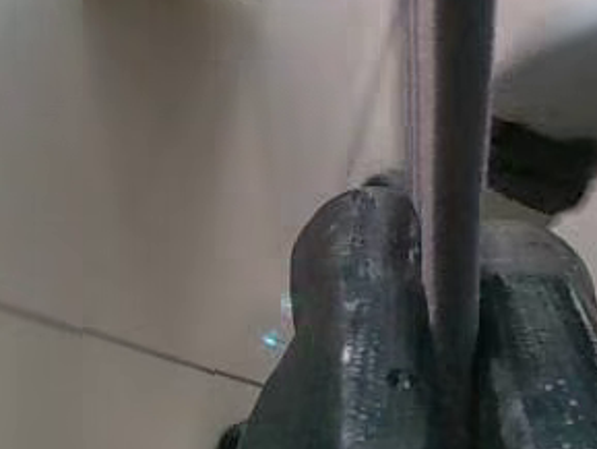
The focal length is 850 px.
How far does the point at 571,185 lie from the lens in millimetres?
507

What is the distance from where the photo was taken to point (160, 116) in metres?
0.858

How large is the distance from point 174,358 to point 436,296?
77.6 centimetres

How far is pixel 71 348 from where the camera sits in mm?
814

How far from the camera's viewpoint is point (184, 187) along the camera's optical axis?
852mm

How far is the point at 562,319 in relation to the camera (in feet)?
0.225

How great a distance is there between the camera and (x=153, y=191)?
2.785ft

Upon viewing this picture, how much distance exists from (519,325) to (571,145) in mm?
456

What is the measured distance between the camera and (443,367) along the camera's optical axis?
0.071m

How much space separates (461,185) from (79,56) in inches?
33.14

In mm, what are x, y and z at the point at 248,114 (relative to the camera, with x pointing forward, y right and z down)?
(867, -49, -110)

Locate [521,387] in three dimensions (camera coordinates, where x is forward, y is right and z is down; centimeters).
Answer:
(6.4, 1.7, 1.2)

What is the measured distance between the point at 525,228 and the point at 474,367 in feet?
0.054

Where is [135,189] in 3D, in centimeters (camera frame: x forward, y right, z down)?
(84.7, -15.8, -3.4)

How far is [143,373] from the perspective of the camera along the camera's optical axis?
0.819 meters

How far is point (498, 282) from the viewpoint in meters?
0.072

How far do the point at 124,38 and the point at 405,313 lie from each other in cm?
83.7
